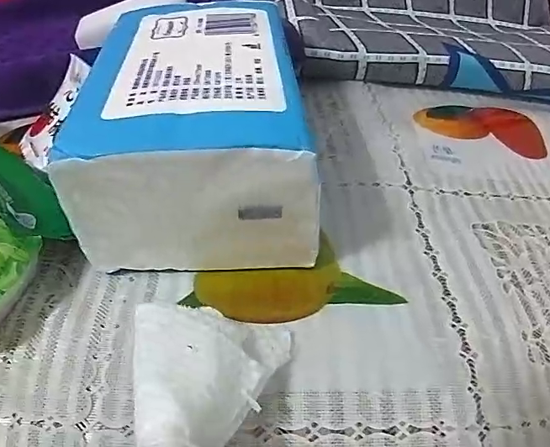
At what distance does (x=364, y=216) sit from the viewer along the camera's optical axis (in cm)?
22.2

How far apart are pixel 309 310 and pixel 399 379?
4.0 centimetres

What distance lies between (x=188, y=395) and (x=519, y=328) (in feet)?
0.421

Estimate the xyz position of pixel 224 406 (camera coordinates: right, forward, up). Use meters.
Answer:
(-0.012, 0.120, -0.044)

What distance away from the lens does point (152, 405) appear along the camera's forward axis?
0.364 feet

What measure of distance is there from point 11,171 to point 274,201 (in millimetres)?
137

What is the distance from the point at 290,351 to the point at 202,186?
0.061 meters

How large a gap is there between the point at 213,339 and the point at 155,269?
63 mm

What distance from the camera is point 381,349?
16.8cm

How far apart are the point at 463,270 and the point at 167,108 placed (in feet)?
0.418

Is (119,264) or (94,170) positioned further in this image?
(119,264)

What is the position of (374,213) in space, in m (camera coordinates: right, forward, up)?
(0.043, 0.223, 0.005)

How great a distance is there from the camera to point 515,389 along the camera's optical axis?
0.157 metres

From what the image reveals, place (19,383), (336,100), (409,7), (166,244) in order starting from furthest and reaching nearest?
(409,7) > (336,100) > (166,244) > (19,383)

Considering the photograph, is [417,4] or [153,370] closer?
[153,370]

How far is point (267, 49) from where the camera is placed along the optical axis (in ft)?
0.709

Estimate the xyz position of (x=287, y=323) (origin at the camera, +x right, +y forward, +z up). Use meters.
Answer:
(0.004, 0.175, -0.034)

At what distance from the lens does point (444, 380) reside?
0.523ft

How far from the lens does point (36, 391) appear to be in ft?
0.497

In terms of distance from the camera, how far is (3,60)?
38.4 cm

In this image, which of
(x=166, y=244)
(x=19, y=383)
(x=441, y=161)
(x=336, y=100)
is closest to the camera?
(x=19, y=383)

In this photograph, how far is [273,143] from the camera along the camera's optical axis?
0.163m

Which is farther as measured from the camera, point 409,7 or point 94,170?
point 409,7
